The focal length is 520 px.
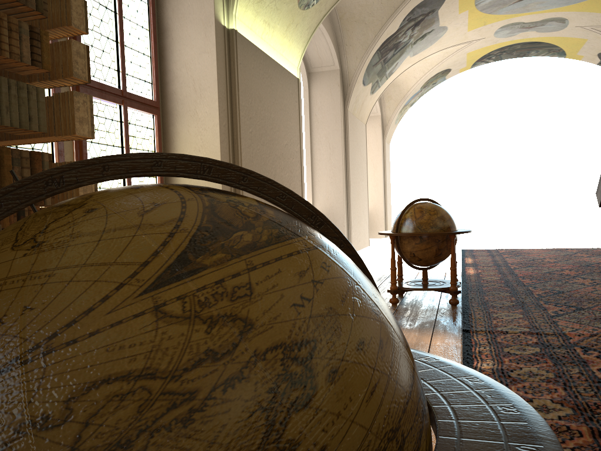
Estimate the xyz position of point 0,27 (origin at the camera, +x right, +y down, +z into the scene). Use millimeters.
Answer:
(-1527, -1063, 2652)

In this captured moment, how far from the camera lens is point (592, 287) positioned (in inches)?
306

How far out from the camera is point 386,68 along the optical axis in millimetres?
16515

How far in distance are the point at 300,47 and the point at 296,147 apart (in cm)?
197

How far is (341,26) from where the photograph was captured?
13.9 meters

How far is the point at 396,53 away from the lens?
16113 millimetres

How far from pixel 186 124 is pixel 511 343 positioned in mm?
5065

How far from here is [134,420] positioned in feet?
1.70

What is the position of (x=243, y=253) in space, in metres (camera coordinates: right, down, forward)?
(-0.07, 0.02, 0.67)

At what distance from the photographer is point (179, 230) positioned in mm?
679

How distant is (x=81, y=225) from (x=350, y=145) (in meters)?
15.1

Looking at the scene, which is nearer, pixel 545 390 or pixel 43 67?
pixel 43 67

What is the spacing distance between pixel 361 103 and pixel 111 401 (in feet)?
54.2

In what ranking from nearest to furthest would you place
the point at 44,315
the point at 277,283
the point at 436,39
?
the point at 44,315
the point at 277,283
the point at 436,39

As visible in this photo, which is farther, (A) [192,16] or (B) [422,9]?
(B) [422,9]

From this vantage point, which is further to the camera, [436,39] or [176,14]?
[436,39]

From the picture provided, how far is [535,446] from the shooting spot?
0.75 meters

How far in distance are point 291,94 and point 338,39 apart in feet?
16.6

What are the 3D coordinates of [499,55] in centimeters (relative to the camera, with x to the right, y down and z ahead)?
(825, -749, 2161)

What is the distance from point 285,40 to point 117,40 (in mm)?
3780

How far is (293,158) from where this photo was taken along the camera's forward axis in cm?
1010

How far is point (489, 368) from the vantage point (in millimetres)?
4141

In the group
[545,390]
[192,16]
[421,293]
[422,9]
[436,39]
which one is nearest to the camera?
[545,390]
